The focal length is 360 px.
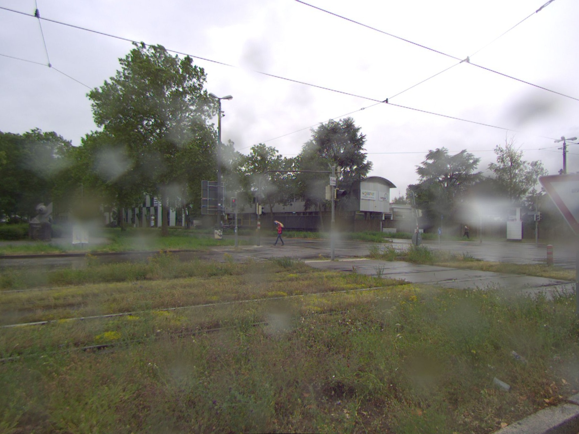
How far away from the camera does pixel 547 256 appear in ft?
43.5

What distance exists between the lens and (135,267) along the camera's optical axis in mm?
9393

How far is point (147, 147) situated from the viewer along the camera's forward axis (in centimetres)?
3249

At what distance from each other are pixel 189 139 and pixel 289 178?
1184 inches

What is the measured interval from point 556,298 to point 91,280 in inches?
386

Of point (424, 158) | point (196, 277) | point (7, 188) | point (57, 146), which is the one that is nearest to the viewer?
point (196, 277)

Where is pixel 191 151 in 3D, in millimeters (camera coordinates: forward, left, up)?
(30810, 8477, 5404)

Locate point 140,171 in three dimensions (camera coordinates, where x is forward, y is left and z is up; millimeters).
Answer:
(40735, 16998, 4999)

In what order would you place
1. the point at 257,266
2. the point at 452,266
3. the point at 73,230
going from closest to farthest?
the point at 257,266 < the point at 452,266 < the point at 73,230

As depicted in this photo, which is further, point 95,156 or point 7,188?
point 7,188

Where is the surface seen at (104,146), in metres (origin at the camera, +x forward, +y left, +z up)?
(32.70, 16.98, 6.24)

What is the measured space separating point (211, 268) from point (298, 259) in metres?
3.54

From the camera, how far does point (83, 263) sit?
9.02m

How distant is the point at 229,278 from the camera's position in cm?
849

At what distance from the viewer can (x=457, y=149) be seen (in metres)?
77.1

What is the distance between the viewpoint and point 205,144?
111 feet

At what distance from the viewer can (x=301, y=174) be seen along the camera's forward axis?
49019 mm

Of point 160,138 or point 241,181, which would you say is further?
point 241,181

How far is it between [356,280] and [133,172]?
29.8 meters

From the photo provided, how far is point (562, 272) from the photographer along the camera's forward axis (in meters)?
10.5

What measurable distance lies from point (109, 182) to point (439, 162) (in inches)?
2529

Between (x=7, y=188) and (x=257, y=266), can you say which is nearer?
(x=257, y=266)

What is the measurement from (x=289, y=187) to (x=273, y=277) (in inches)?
1921
